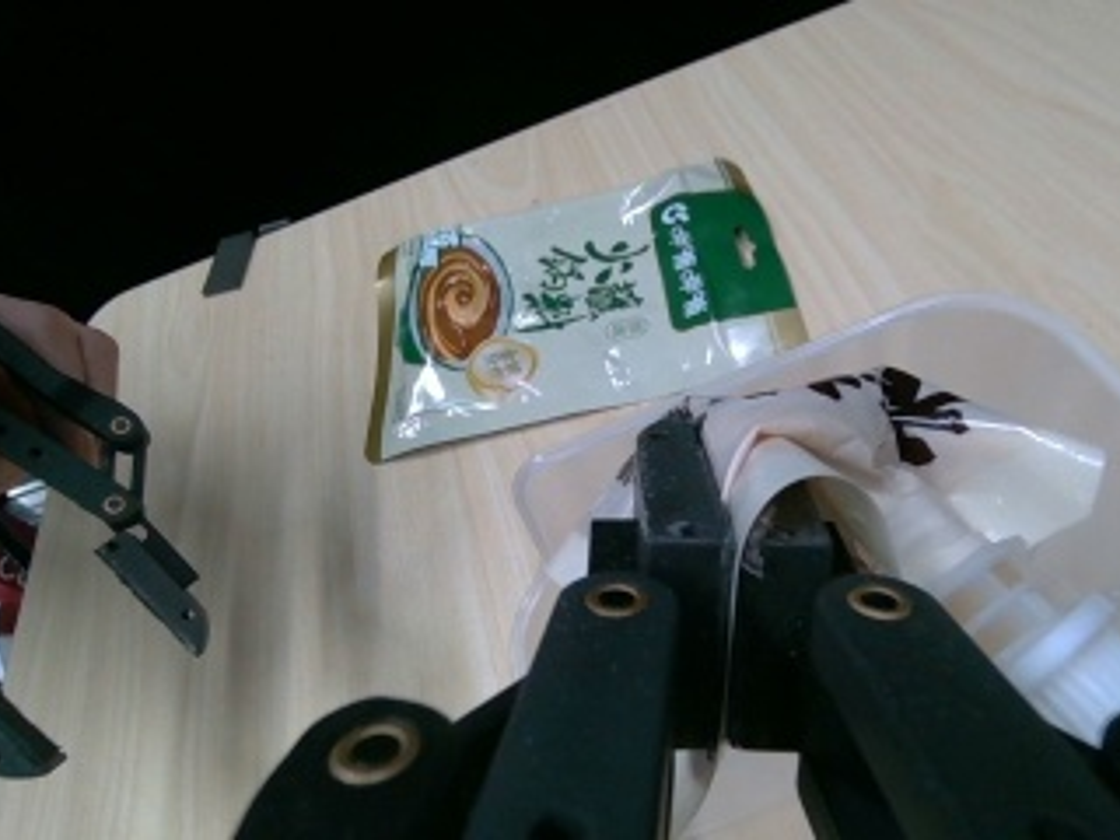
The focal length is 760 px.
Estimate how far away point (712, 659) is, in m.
0.08
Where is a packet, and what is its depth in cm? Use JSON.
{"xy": [575, 306], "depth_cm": 32.0}
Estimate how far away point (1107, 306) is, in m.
0.27
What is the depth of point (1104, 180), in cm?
30.4
